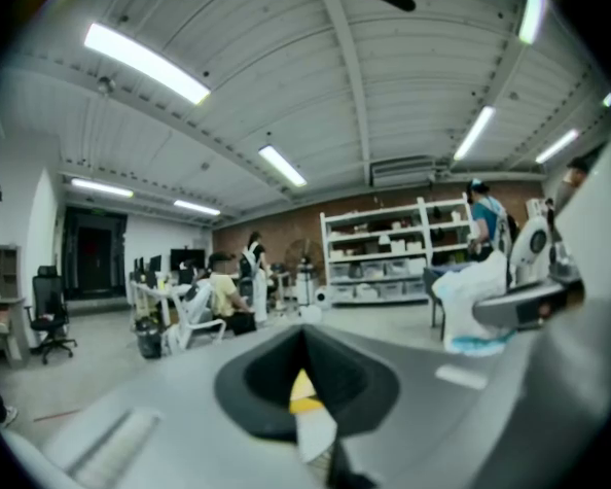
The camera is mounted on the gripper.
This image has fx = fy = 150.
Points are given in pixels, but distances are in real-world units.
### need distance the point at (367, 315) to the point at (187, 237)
5.52 m.

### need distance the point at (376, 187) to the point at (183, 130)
3.82 m.

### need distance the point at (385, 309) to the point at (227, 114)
3.86 m.

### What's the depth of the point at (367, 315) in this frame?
2.36 m.

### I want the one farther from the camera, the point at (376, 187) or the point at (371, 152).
The point at (376, 187).

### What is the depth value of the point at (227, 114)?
1.47 m.

